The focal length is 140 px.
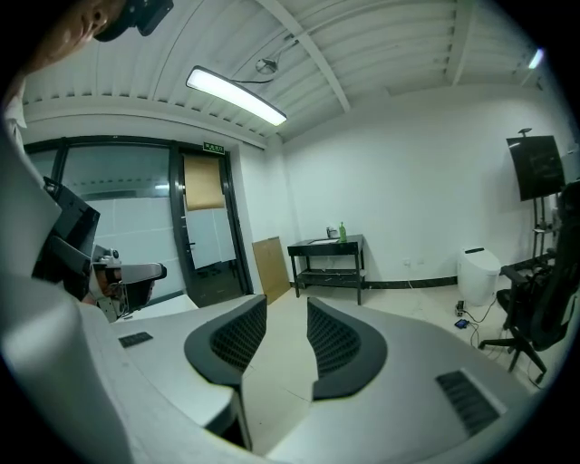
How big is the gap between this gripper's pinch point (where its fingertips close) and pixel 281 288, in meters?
2.274

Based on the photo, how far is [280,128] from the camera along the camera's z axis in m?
2.060

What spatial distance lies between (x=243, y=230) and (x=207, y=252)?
0.608 meters

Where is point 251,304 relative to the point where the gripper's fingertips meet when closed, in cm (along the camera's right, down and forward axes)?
(-2.0, 0.0, -1.7)

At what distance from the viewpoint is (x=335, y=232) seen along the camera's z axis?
2008 millimetres

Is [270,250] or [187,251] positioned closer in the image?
[187,251]

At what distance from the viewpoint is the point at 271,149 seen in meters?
2.251

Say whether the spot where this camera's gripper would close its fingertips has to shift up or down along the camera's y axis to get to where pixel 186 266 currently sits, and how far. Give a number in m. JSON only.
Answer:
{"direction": "down", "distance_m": 0.404}

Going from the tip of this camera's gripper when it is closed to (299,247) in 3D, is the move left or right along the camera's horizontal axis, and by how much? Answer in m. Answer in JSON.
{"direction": "right", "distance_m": 0.142}

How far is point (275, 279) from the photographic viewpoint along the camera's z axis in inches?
82.86

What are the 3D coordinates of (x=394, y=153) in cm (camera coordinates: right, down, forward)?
(134.0, -97.0, 135.3)

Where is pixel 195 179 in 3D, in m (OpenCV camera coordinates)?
(-1.315, -0.695, 1.626)

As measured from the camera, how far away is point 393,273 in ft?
5.128

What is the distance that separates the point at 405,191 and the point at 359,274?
1177 mm

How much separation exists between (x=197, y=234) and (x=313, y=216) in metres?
1.727

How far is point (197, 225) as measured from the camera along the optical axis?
63.64 inches

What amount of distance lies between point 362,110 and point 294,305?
2964 mm

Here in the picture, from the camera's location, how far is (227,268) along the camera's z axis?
1.898m

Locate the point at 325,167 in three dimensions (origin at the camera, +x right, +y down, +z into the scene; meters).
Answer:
(0.552, -0.952, 1.937)

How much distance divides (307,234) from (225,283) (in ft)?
4.978

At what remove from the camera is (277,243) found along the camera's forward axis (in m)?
2.295

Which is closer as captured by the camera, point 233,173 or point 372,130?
point 372,130

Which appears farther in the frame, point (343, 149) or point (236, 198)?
point (236, 198)

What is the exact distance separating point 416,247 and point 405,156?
116.7 cm

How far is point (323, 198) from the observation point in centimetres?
203.5
